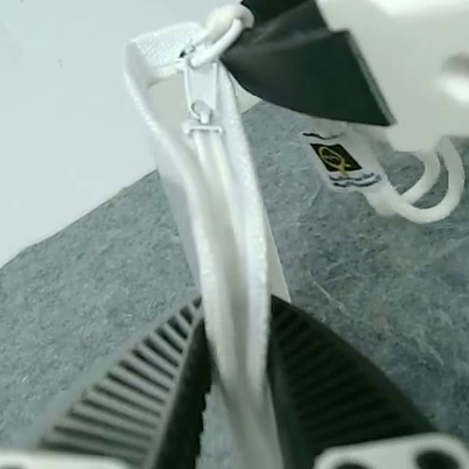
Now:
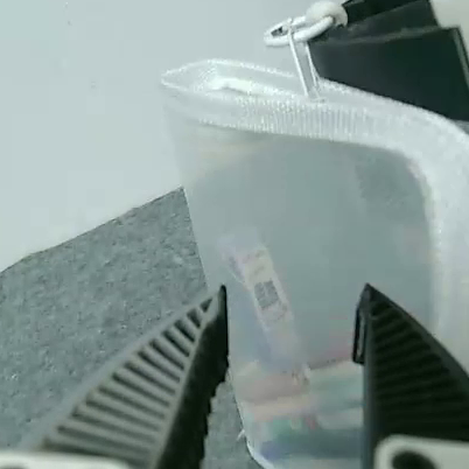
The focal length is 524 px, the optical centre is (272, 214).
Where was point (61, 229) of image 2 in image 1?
[53, 218]
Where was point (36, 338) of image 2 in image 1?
[43, 336]
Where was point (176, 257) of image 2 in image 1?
[174, 236]
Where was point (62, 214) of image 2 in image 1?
[51, 202]
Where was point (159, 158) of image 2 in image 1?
[143, 131]
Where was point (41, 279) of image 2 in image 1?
[40, 273]
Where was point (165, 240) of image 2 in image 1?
[160, 219]
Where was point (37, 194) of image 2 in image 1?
[22, 185]
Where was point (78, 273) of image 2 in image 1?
[76, 264]
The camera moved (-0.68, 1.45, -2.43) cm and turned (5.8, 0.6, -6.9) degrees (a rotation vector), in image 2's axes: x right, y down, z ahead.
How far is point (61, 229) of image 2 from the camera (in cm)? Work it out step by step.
In image 1: (53, 218)
Lens distortion: small
Corrected for the turn = (53, 218) rotated by (-5.8, -0.6, 6.9) degrees = (44, 244)
Shift in x = 44 - 61 = -17 px
Pixels from centre = 44 - 272 = -228 px
Depth = (focal length * move right - pixels from centre * move ahead) / shift = (524 * (-0.68) - (-228) * (-2.43)) / (-17) = (-356.32 - 554.04) / (-17) = -910.36 / (-17) = 53.6 cm
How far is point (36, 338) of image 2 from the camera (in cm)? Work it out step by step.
In image 1: (43, 336)
Lens distortion: small
Corrected for the turn = (43, 336) rotated by (-5.8, -0.6, 6.9) degrees = (14, 364)
Shift in y = 364 - 338 = 26 px
Pixels from centre = 364 - 214 = 150 px
Depth = (focal length * move down - pixels from centre * move ahead) / shift = (524 * 1.45 - 150 * (-2.43)) / 26 = (759.8 - (-364.5)) / 26 = 1124.3 / 26 = 43.2 cm
